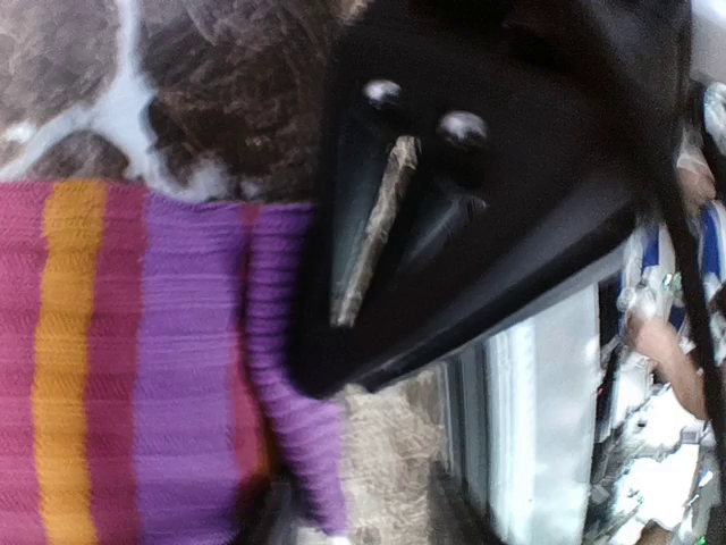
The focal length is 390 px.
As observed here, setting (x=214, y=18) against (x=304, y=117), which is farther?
(x=304, y=117)

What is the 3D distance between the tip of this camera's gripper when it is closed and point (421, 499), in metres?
0.07

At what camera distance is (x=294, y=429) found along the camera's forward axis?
8.5 cm

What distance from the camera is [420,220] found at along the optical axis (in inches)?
3.96

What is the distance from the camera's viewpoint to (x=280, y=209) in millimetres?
88

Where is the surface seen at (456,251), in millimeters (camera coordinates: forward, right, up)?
(61, 17, 4)

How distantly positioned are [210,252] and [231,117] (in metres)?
0.04

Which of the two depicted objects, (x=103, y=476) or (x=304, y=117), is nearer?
(x=103, y=476)

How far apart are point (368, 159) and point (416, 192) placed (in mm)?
22

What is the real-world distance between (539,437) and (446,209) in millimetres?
253

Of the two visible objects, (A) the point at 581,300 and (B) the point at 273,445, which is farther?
(A) the point at 581,300

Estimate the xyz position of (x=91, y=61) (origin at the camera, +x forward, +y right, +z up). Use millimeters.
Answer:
(63, -58, 47)

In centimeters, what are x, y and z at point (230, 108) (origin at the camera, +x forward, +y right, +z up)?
(9.2, -3.2, 4.3)

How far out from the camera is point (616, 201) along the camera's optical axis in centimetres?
5.0

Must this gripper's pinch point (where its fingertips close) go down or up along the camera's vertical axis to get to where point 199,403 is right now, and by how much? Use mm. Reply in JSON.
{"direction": "up", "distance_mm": 28}

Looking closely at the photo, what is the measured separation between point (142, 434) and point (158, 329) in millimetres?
21

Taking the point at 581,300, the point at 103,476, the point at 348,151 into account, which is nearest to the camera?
the point at 103,476

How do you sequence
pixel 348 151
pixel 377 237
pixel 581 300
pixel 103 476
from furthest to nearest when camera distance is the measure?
pixel 581 300
pixel 377 237
pixel 348 151
pixel 103 476

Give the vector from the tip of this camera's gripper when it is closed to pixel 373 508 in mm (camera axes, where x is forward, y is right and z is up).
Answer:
(30, 5, -30)

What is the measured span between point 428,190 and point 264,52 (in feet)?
0.21

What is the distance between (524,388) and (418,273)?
0.21 m

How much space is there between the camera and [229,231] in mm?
82

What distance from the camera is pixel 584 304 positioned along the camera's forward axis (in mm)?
456

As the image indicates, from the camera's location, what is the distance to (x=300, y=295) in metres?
0.09

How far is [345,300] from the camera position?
86 mm

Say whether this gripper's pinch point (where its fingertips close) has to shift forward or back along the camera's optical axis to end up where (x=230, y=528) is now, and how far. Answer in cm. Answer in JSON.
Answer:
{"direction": "back", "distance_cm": 3.2}

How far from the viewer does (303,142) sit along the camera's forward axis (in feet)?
0.36
